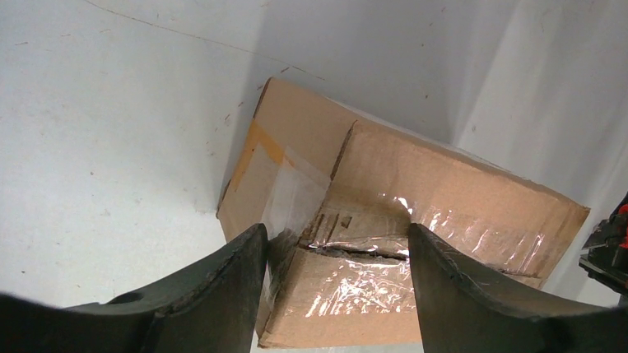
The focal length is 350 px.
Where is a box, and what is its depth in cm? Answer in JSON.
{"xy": [339, 178], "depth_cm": 12.0}
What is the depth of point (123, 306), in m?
0.07
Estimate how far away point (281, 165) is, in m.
0.16
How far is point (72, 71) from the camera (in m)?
0.17
